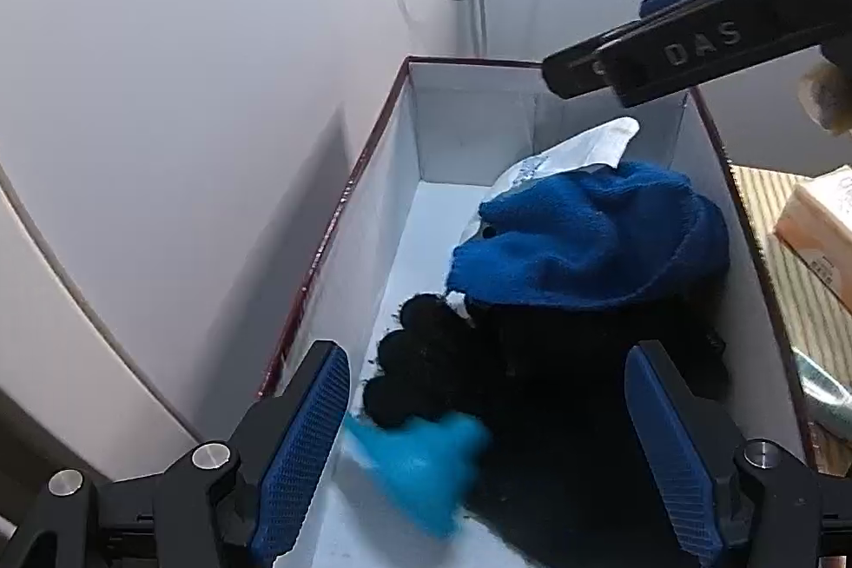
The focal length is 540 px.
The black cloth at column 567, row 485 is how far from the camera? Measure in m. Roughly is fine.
0.21 metres
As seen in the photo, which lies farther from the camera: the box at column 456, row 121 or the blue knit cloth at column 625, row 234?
the box
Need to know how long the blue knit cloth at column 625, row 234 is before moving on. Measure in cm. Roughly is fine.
13 centimetres
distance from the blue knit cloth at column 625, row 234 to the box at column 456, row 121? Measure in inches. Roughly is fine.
6 inches
